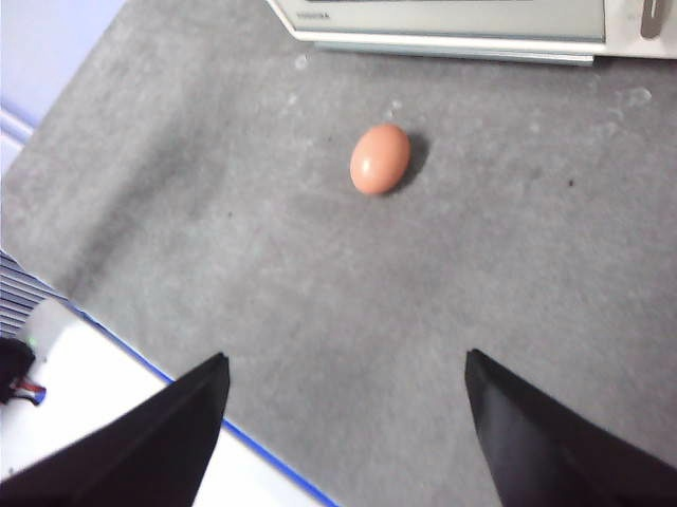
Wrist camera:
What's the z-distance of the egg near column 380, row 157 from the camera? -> 36.1 cm.
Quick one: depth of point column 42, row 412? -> 48.0 cm.
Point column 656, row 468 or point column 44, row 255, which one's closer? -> Point column 656, row 468.
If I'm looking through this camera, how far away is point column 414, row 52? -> 42.0 cm.
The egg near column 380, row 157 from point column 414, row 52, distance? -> 12.4 cm.
